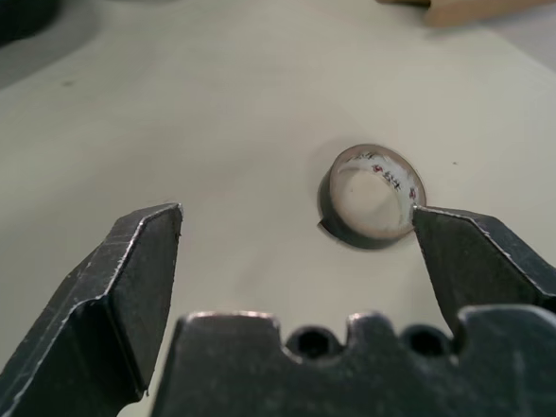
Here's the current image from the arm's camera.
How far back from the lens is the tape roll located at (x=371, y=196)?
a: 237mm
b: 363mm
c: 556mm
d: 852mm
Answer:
a
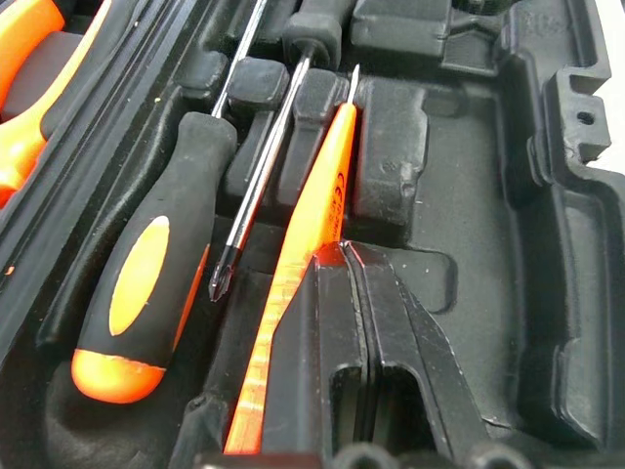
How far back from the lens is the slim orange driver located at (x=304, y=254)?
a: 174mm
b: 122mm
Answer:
b
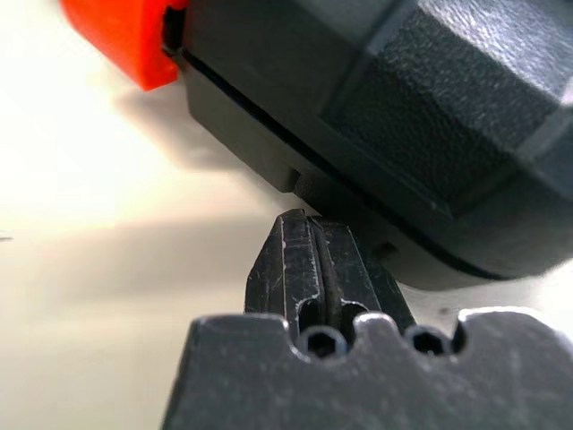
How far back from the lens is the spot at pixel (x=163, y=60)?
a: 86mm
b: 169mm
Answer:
a
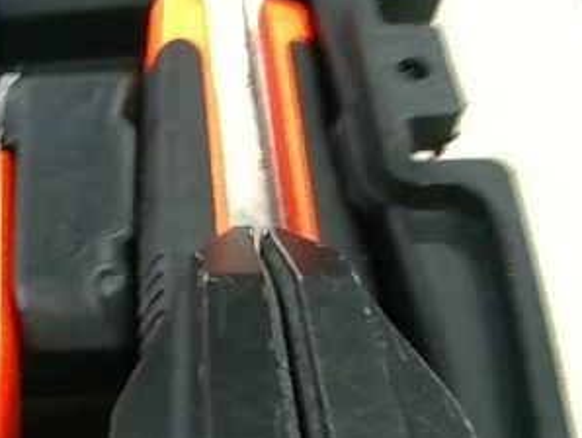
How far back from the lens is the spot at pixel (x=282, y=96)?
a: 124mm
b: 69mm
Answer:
a
